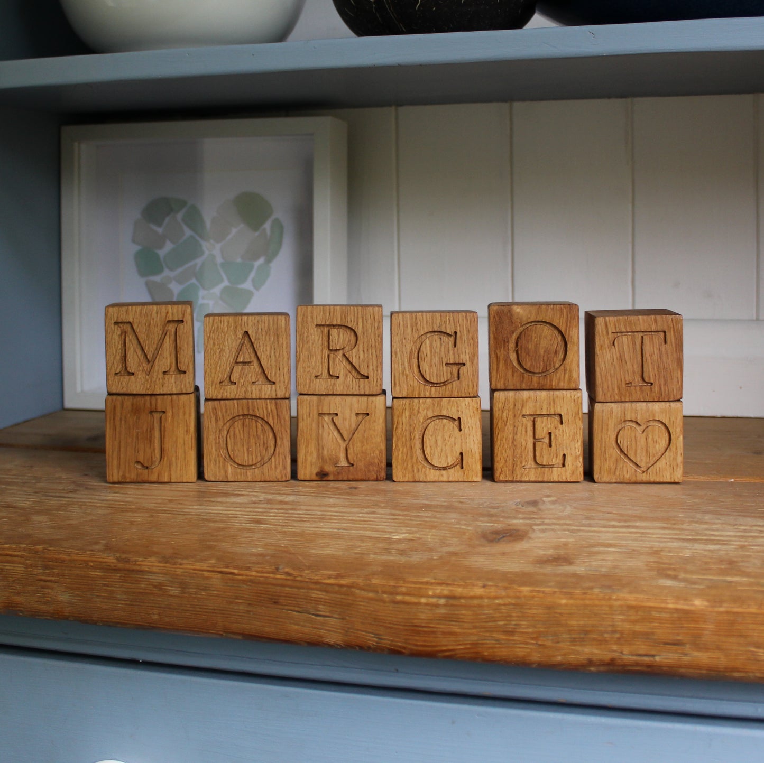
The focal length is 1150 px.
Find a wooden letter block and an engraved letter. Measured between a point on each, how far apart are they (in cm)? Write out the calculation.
Wooden letter block: pixel (633, 355), depth: about 63.7 cm
Engraved letter: pixel (142, 351), depth: about 65.7 cm
Offset across the image: about 27.7 cm
Depth offset = 65.7 - 63.7 = 2.0 cm
Distance = sqrt(offset across the image^2 + depth offset^2) = sqrt(27.7^2 + 2.0^2) = 27.8 cm
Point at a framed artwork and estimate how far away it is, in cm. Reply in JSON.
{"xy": [196, 224], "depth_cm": 87.1}
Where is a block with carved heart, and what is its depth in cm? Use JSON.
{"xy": [635, 442], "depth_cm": 64.8}
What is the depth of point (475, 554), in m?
0.554
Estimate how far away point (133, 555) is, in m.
0.554
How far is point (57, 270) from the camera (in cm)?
87.8
